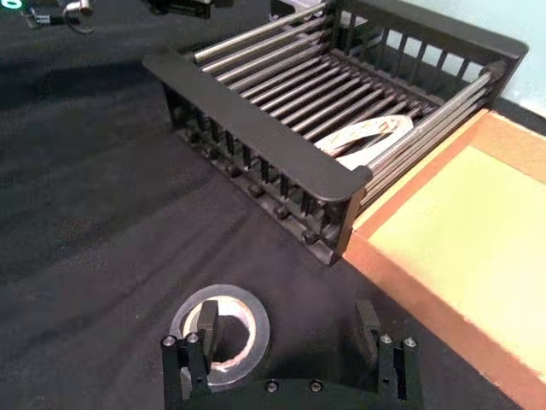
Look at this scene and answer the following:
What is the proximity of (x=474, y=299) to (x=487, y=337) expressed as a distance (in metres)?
0.057

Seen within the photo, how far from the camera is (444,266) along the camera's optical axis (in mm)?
251

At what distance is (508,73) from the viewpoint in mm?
292

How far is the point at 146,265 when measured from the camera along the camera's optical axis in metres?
0.253

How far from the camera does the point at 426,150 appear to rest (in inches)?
10.74

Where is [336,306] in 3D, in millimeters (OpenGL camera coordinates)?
(43, -67, -233)

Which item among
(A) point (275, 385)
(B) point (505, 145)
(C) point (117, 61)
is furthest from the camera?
(C) point (117, 61)

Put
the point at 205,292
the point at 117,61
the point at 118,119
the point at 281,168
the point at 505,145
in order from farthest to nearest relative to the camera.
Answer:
the point at 117,61 → the point at 118,119 → the point at 505,145 → the point at 205,292 → the point at 281,168

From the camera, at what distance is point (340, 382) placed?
0.664 feet

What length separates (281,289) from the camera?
0.241 m

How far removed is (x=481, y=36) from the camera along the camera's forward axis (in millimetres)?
303

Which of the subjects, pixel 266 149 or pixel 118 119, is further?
pixel 118 119

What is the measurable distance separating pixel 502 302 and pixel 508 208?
3.70 inches

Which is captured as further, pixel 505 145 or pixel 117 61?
pixel 117 61

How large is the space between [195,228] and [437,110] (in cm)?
20.7

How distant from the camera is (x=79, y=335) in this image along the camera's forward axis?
21.9 centimetres

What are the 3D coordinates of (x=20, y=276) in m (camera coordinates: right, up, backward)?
(-0.188, -0.049, -0.246)

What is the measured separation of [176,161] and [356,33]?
0.949ft

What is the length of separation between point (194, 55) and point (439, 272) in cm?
27.4

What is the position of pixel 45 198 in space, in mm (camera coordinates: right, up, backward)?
(-202, 10, -294)

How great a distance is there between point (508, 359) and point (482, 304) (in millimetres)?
58

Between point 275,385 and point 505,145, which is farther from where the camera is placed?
point 505,145

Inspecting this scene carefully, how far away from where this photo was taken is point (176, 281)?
245 millimetres
